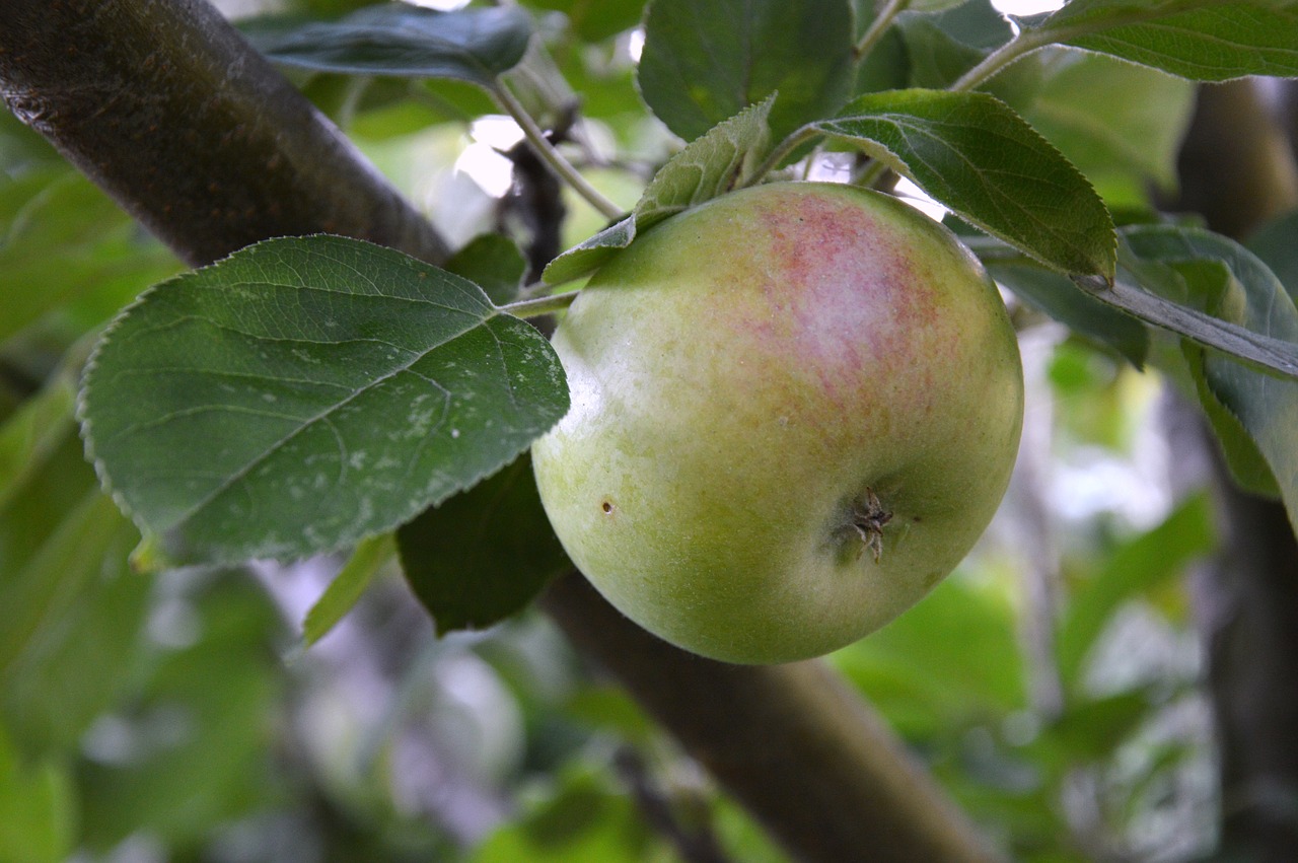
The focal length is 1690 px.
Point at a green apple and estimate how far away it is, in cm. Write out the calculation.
Pixel: (783, 421)
Edges: (603, 592), (958, 241)
Span in pixels = sqrt((958 - 603)^2 + (592 - 241)^2) = 499 px
Actual span ≈ 7.6 cm
Distance from the camera = focal length * actual span / span in pixels = 1690 * 7.6 / 499 = 25.7 cm
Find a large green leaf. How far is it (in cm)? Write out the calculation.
Pixel: (310, 396)
Edges: (84, 431), (556, 361)
Span in pixels = sqrt((556 - 84)^2 + (431 - 361)^2) = 477 px
Actual span ≈ 6.7 cm
Distance from the camera = focal length * actual span / span in pixels = 1690 * 6.7 / 477 = 23.7 cm
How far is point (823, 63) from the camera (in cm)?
31.0
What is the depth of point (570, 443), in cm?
26.6
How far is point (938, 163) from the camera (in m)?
0.26
